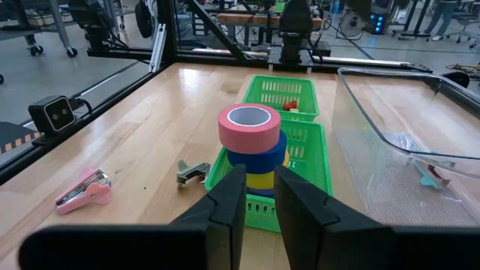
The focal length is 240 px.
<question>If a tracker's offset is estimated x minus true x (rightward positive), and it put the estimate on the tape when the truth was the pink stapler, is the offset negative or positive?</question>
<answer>positive</answer>
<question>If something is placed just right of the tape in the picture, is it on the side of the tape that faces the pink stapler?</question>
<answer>no</answer>
